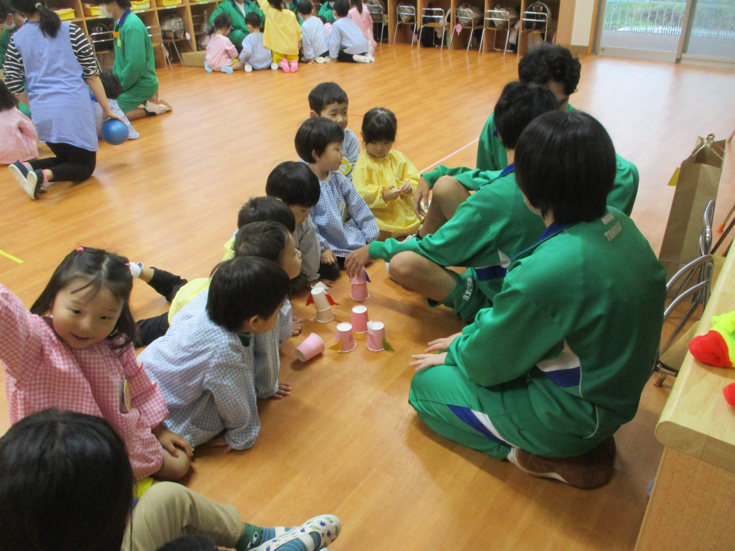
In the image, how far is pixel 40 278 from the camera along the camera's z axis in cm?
270

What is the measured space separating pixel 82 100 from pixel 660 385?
381 cm

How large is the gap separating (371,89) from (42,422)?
540 centimetres

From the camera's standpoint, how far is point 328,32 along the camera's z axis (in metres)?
7.67

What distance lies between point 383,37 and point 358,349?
7469mm

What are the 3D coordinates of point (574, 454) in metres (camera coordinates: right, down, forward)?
(0.55, 0.48, 1.52)

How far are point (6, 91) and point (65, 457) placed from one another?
4.06 meters

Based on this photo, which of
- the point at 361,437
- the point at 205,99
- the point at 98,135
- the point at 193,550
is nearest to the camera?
the point at 193,550

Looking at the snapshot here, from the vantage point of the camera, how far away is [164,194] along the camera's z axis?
141 inches

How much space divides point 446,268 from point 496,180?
44 cm

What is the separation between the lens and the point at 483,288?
2.06 meters

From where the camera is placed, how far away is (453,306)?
2260mm

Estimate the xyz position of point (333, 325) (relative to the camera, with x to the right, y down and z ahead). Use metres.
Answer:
(-0.14, 0.20, 2.29)

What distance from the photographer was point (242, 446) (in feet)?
5.62

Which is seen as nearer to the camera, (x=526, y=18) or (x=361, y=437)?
(x=361, y=437)

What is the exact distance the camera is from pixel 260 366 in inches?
72.7

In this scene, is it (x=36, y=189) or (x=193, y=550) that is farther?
(x=36, y=189)

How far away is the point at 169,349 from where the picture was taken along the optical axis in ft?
5.47

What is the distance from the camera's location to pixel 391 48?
7992 mm

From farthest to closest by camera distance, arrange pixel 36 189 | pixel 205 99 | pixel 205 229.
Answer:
pixel 205 99 > pixel 36 189 > pixel 205 229

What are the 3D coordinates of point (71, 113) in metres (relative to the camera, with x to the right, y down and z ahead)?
(-1.95, -1.07, 3.76)

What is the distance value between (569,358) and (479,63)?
6165mm

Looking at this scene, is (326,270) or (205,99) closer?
(326,270)
